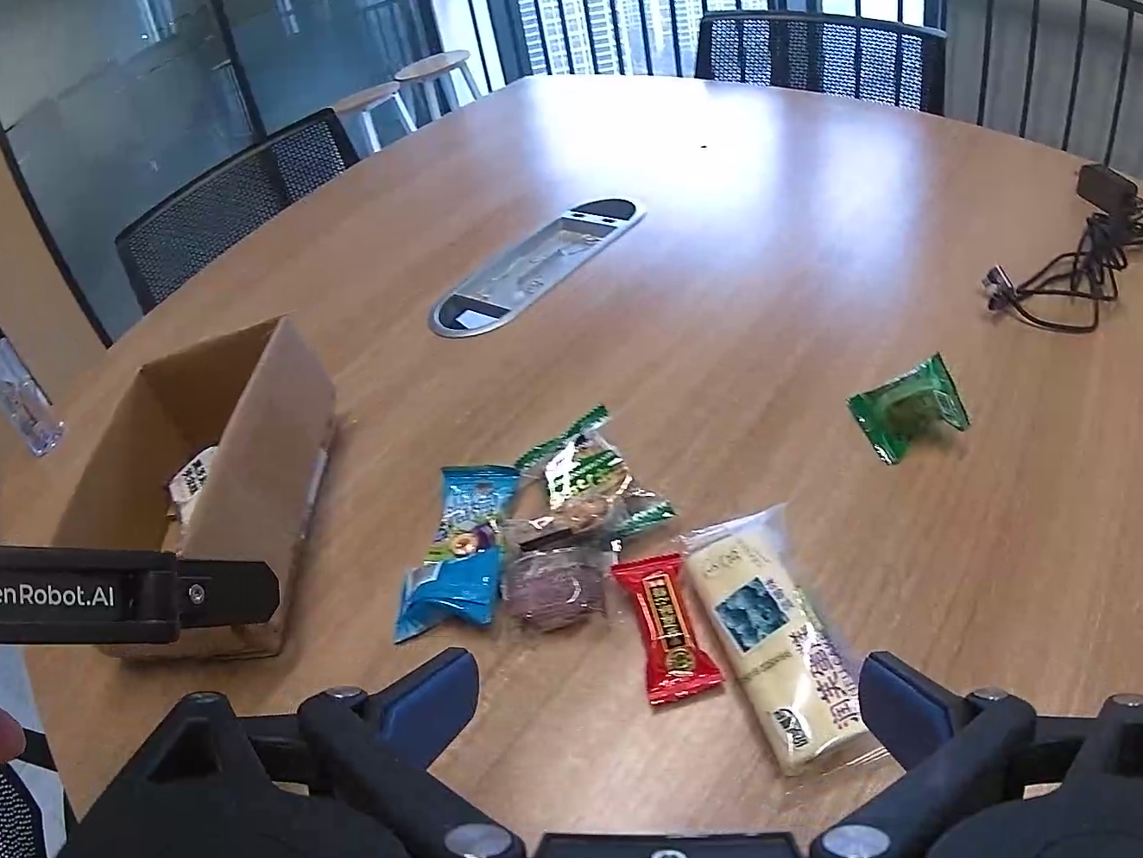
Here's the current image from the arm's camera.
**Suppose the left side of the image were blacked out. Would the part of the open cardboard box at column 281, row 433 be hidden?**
yes

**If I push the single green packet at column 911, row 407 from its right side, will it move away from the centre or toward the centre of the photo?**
toward the centre

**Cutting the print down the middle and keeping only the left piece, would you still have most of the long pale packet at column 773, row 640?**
no

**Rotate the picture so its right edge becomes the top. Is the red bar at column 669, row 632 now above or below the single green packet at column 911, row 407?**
below

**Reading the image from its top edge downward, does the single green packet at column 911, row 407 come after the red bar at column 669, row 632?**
no

